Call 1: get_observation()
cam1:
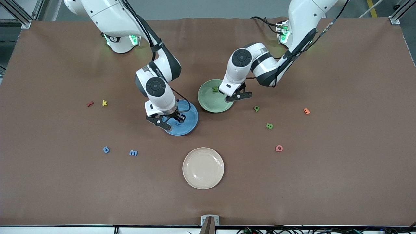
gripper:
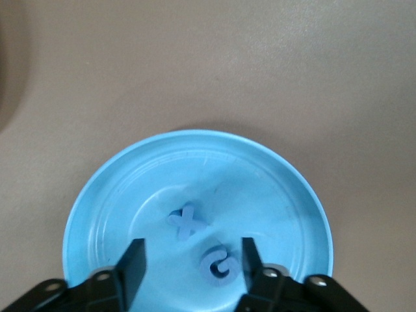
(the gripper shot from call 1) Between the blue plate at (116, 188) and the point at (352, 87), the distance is 0.195 metres.
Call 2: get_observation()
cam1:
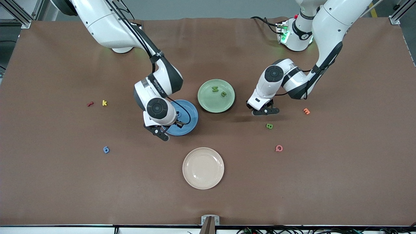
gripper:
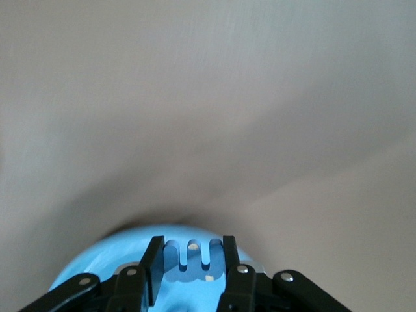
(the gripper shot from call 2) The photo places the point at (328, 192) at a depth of 0.235 metres.
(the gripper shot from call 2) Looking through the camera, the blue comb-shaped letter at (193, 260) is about 0.147 metres away.
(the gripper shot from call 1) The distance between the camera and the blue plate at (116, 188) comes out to 0.189 metres.
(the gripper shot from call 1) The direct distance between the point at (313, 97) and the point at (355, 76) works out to 0.035 metres.
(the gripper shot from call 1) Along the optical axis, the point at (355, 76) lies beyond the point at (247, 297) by 0.100 metres.
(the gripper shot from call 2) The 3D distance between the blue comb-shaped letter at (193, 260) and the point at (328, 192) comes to 0.153 metres.
